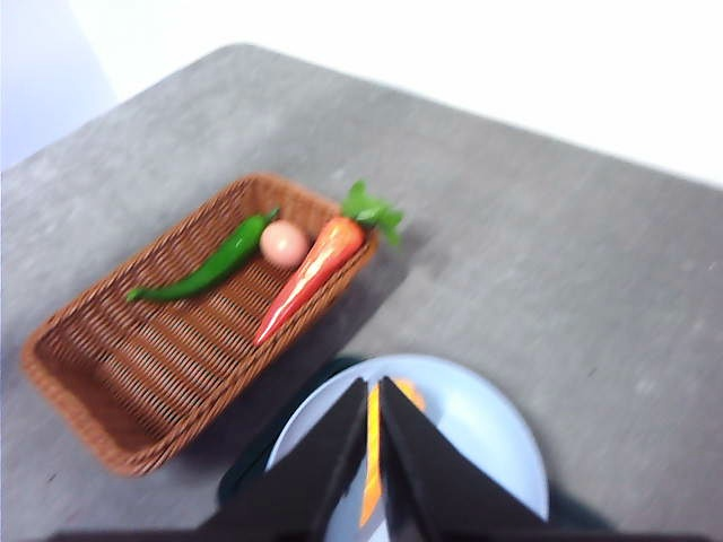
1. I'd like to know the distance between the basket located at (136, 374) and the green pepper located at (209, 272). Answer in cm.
Measured point to point, the basket located at (136, 374) and the green pepper located at (209, 272) are 11.6cm apart.
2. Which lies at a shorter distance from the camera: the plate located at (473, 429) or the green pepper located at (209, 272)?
For the plate located at (473, 429) versus the green pepper located at (209, 272), closer to the camera is the plate.
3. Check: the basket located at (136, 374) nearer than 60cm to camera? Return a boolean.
True
